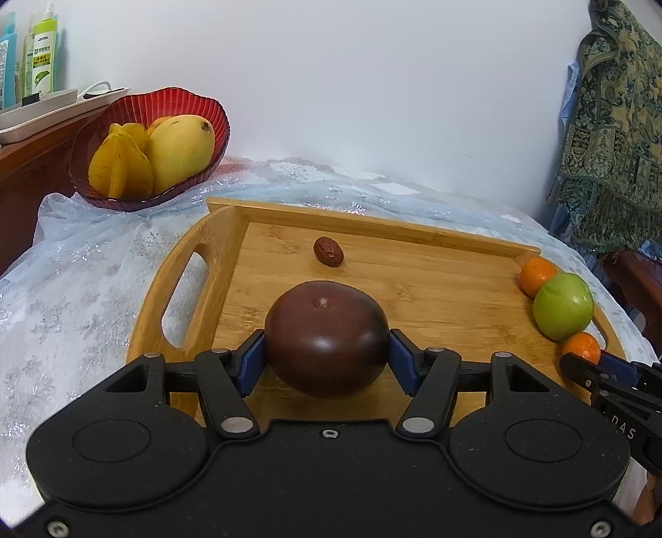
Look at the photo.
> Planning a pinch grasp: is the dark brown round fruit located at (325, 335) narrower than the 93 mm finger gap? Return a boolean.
True
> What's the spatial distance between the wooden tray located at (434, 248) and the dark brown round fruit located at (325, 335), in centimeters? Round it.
About 21 cm.
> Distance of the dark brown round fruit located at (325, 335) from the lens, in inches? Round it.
It's roughly 5 in from the lens.
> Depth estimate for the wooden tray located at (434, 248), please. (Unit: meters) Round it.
Somewhere near 0.30 m.
